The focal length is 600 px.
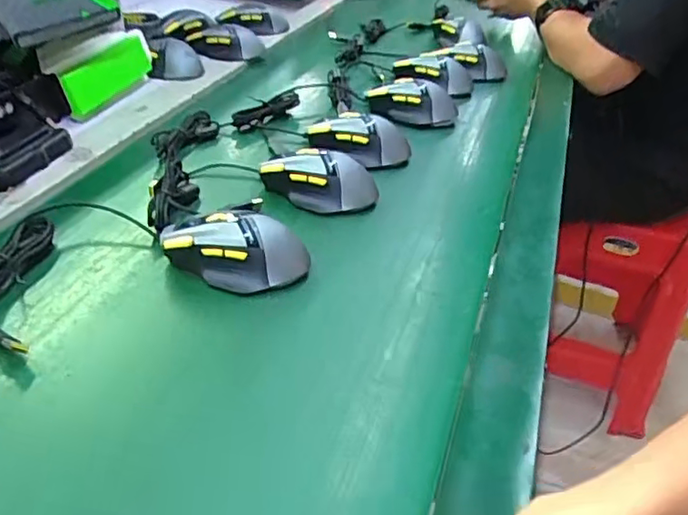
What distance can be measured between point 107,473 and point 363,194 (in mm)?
328

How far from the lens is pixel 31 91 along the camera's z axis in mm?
609

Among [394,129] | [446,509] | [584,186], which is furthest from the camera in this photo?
[584,186]

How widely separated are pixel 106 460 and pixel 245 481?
11.4 cm

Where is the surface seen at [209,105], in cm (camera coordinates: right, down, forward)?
(-16.3, -18.4, 73.1)

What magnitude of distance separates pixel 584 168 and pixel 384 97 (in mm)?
425

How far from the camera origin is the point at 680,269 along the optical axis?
43.95 inches

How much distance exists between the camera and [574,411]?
1.355 meters

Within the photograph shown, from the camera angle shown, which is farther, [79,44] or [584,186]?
[584,186]

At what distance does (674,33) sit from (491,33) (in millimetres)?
318

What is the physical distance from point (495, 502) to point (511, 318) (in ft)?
0.547

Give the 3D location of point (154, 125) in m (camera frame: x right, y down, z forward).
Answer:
(-0.210, -0.146, 0.668)

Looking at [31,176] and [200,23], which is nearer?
[31,176]

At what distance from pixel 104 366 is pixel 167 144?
249mm

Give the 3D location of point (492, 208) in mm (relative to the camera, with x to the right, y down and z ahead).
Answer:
(151, -50, 613)

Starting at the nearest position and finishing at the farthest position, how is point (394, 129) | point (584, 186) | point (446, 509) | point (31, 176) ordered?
point (446, 509)
point (31, 176)
point (394, 129)
point (584, 186)

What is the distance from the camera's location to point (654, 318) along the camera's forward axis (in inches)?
45.79

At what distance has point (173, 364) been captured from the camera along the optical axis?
18.93 inches

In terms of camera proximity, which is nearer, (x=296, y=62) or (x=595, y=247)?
(x=296, y=62)

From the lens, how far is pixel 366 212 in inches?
22.64

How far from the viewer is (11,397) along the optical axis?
17.77 inches

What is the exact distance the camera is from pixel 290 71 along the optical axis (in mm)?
903

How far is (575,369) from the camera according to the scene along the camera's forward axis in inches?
44.39
